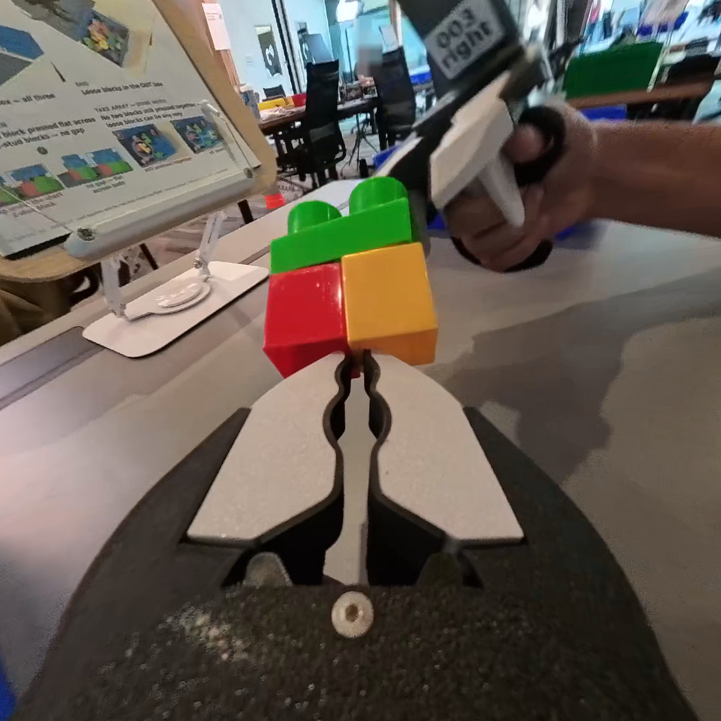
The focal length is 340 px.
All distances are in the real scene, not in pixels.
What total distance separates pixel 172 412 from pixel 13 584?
0.143m

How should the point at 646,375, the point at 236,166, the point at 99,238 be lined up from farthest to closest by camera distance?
the point at 236,166 > the point at 99,238 > the point at 646,375

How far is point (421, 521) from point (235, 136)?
1.610 ft

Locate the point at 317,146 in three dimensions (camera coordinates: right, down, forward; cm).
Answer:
(-35.5, -173.4, 288.1)

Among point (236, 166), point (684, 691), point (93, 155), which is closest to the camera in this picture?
point (684, 691)

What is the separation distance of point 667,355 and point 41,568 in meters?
0.454

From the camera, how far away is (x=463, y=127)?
0.159 m

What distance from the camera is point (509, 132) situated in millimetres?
161

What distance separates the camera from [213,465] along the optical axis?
0.249ft

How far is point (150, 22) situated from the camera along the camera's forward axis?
0.385 meters

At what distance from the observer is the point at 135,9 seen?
376 mm

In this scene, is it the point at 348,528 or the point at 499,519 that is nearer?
the point at 499,519

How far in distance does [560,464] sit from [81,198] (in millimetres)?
436

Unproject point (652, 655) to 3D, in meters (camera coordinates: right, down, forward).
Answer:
(0.041, 0.042, 0.046)

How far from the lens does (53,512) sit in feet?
0.782

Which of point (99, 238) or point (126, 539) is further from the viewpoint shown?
point (99, 238)

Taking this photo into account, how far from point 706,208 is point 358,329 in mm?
302

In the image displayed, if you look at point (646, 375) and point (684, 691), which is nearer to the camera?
point (684, 691)

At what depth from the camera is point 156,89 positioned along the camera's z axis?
1.228 feet

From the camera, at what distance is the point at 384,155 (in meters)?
0.521

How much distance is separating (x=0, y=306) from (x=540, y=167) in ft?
5.320

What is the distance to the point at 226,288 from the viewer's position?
1.603 feet

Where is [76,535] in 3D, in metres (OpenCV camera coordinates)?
(-0.190, 0.118, 0.221)
